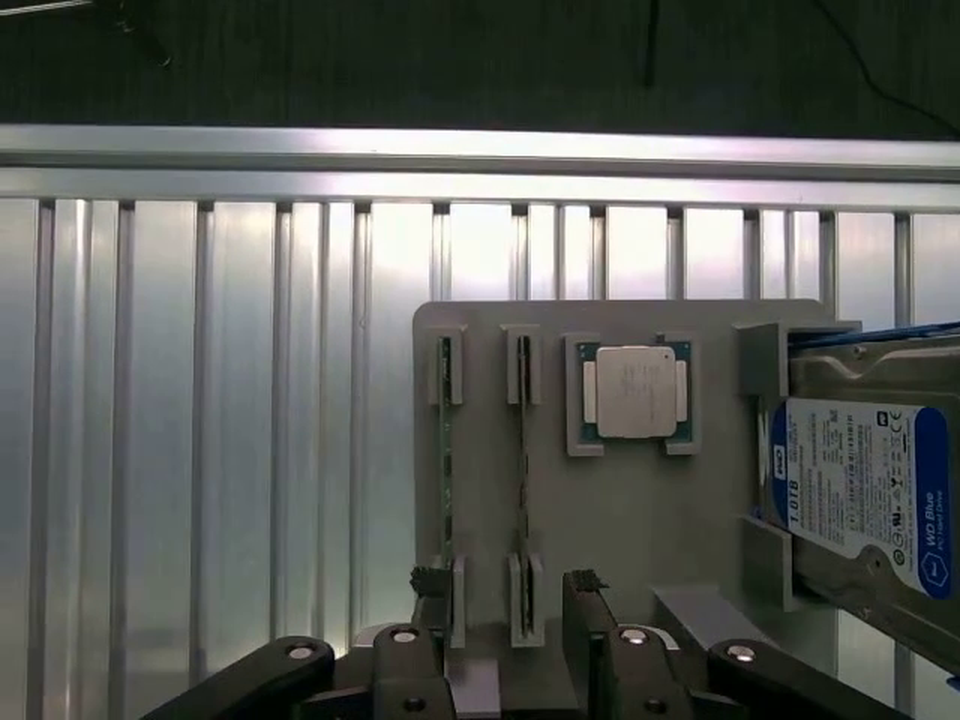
Question: How far from the camera would you say the hard drive is? Give it in inches. Round it. Reply in plain English.
Answer: Around 8 inches.

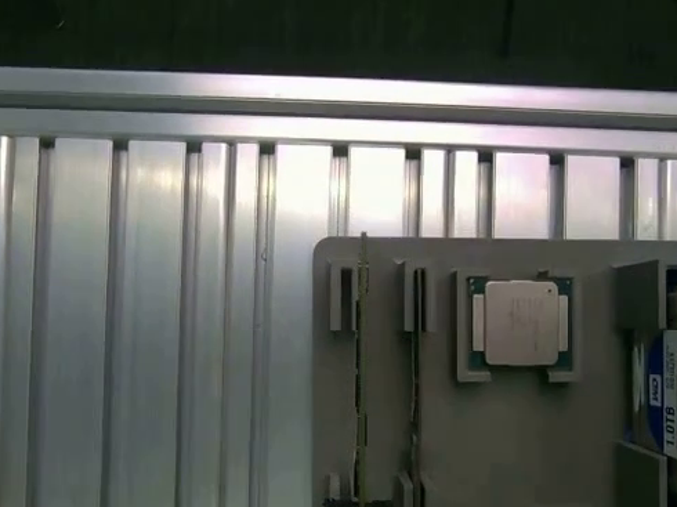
Question: How far from the camera would you say the square silver chip is? Give it in inches. Round it. Reply in plain English.
Answer: Around 11 inches.

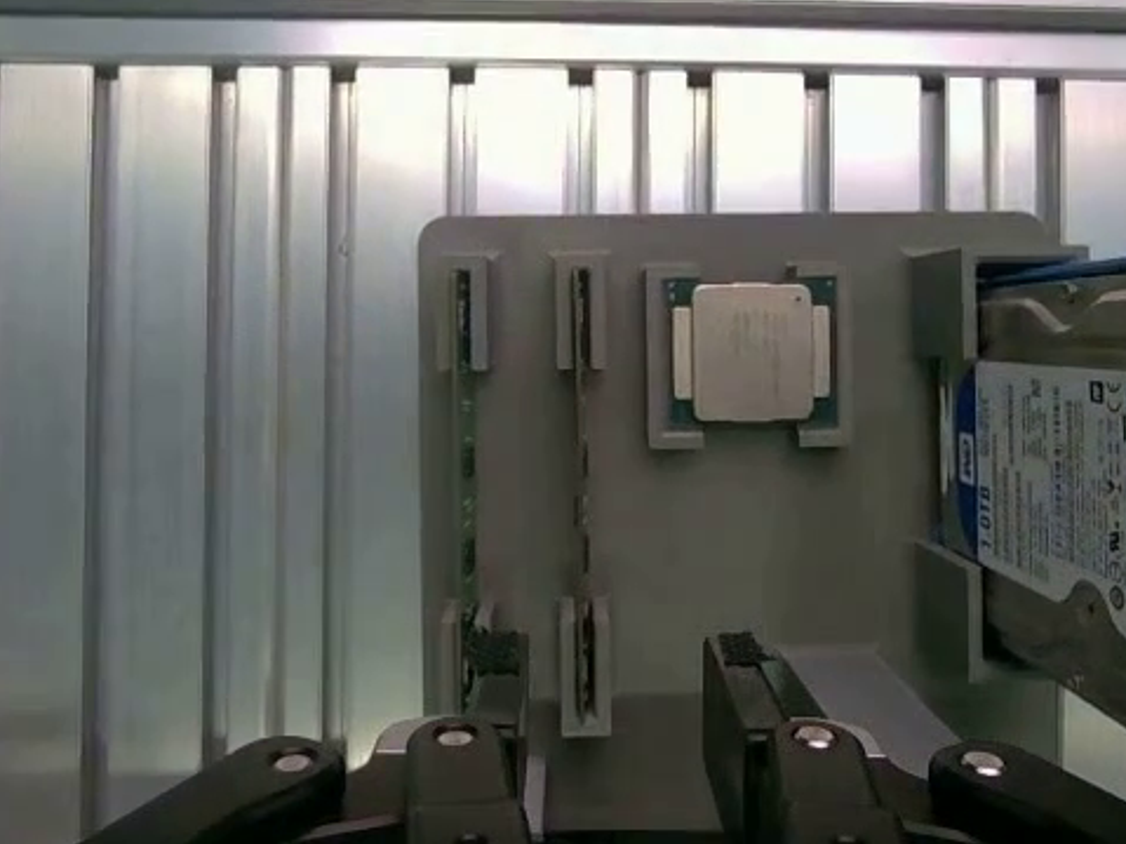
Question: How far from the camera would you say the square silver chip located at (753,327) is? Give it in inches. Round it. Reply in plain English.
Answer: Around 11 inches.

